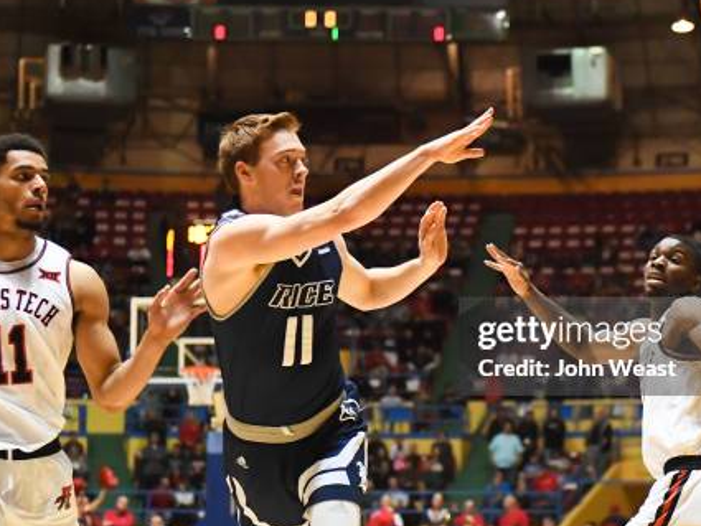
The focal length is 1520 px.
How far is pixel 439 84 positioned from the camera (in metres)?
30.2

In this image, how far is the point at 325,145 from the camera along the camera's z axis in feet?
98.1

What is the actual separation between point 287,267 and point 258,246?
1.12 ft

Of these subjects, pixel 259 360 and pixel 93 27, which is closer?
pixel 259 360

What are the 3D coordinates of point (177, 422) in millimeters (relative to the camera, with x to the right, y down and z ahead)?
(-2512, 2320, 22141)

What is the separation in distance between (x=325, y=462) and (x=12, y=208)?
1548mm

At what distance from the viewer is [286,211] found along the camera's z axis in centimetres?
600

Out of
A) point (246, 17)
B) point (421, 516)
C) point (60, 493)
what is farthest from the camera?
point (246, 17)

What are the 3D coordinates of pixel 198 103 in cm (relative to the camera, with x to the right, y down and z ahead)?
(-304, -321, 3045)

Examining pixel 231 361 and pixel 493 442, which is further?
pixel 493 442

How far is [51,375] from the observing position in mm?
5812

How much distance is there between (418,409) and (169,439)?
3.73 metres

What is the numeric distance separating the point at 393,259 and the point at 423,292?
37.6 inches

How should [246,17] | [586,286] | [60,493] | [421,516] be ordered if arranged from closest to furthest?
[60,493] → [421,516] → [246,17] → [586,286]

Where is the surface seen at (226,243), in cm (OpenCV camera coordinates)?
(-46, -7, 563)

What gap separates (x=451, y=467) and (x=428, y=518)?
1916 mm

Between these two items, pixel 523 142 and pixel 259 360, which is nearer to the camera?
pixel 259 360

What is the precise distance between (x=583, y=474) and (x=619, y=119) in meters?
9.95

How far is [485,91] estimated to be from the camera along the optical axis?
30131 millimetres

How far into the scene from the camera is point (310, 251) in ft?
19.4

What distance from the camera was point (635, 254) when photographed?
28428 millimetres

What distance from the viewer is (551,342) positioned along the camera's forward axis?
20.6 metres

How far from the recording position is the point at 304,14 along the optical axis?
22.4 meters
